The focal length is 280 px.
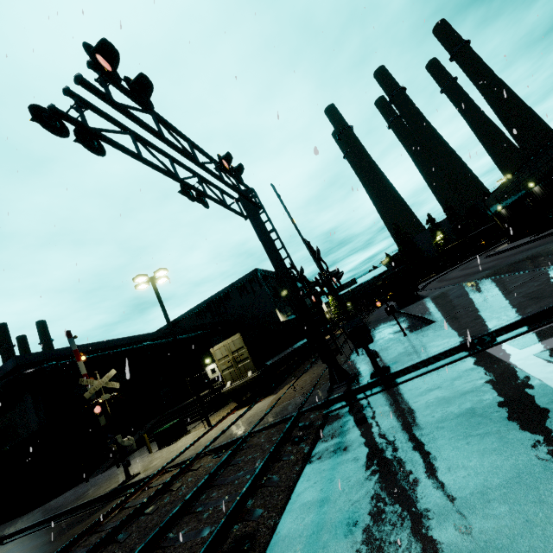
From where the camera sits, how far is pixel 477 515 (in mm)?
3004

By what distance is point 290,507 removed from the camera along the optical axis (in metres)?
4.86

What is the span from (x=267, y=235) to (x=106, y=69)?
292 inches

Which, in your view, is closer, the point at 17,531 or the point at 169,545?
the point at 169,545

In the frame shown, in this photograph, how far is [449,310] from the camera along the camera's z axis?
45.5ft

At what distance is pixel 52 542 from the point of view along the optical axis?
10.2 metres

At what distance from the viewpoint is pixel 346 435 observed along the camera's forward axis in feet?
21.6

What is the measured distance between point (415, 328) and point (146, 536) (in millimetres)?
15252

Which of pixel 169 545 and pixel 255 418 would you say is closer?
pixel 169 545

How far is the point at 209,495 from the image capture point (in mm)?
6848

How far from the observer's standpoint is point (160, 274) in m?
17.8

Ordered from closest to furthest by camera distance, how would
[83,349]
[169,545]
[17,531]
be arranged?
[169,545]
[17,531]
[83,349]

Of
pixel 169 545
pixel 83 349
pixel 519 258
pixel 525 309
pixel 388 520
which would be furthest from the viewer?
pixel 83 349

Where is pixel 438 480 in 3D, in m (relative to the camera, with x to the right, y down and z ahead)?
(2.20, 2.78, 3.76)

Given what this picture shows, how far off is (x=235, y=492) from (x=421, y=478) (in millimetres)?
4334

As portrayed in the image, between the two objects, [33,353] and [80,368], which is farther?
[33,353]

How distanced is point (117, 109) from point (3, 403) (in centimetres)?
3018

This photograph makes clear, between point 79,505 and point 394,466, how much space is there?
51.7ft

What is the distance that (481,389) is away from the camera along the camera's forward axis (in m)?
5.53

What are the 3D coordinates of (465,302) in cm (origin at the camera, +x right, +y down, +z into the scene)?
(944, 132, 1383)

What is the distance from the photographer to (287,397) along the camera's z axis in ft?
42.3

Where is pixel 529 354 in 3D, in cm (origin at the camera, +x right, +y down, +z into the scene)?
(543, 168, 594)

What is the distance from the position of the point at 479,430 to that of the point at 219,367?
15746 millimetres
